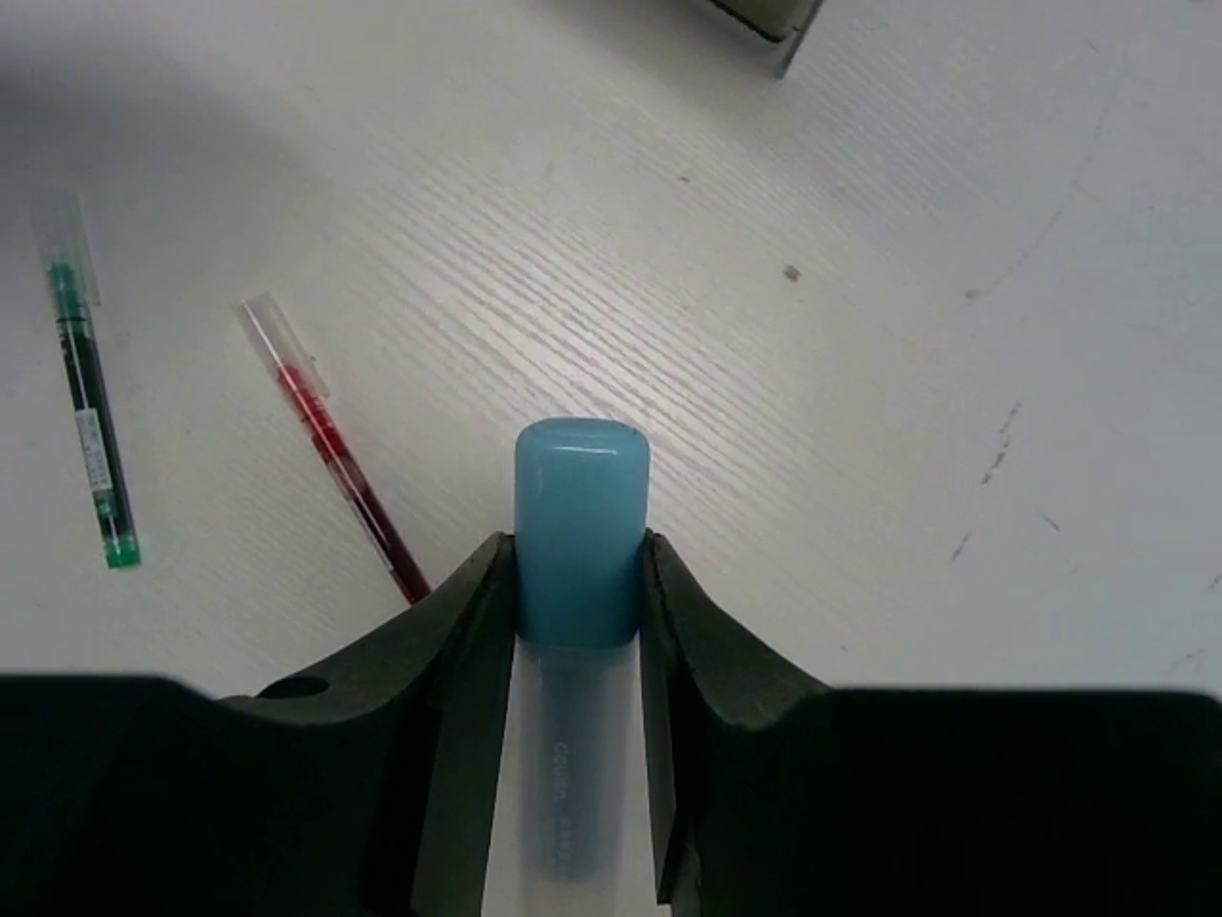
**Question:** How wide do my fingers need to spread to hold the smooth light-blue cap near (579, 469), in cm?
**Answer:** Best guess: 2.3 cm.

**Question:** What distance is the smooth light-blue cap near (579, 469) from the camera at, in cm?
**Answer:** The depth is 13.0 cm.

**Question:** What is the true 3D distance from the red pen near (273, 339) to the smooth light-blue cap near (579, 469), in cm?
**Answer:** I'd say 19.9 cm.

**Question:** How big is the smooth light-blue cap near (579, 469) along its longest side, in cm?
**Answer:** around 4.2 cm

